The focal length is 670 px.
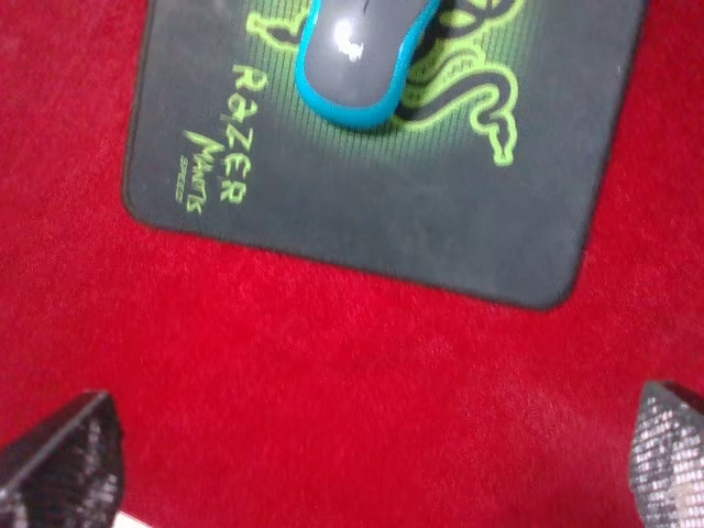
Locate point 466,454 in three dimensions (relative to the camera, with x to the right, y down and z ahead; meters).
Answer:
(0.062, 0.105, 0.369)

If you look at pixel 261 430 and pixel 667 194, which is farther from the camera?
pixel 261 430

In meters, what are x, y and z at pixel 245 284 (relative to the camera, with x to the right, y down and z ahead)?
(-0.060, 0.011, 0.371)

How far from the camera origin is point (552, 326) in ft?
1.173

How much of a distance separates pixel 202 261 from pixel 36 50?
0.146 metres

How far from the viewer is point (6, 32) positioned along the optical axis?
1.212 feet

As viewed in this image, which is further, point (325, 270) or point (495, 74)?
point (325, 270)

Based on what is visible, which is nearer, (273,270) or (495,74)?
(495,74)

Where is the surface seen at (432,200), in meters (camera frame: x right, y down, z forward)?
(0.041, -0.034, 0.353)

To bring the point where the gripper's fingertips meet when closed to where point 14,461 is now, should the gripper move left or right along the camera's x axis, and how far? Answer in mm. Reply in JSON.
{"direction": "left", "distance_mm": 47}

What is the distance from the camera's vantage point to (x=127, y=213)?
14.70 inches

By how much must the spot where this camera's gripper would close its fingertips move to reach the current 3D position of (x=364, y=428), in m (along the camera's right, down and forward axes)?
(0.003, 0.061, 0.253)

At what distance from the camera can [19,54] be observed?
37.0cm

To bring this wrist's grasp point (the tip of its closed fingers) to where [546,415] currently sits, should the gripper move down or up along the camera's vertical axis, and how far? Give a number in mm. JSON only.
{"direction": "down", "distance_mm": 51}

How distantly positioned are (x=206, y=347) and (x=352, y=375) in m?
0.084

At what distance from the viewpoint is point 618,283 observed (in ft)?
1.153

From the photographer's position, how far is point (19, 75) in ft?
1.219

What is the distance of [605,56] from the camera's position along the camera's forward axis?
33.7cm

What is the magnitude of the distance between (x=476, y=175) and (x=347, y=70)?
8.7 centimetres

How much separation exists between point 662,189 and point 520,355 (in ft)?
0.366

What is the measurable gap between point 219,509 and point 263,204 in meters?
0.177

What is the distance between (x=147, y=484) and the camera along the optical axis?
38.9cm

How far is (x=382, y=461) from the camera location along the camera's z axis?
1.228ft

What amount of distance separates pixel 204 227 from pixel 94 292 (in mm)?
75

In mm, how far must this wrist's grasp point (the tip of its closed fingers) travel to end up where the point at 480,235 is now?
245
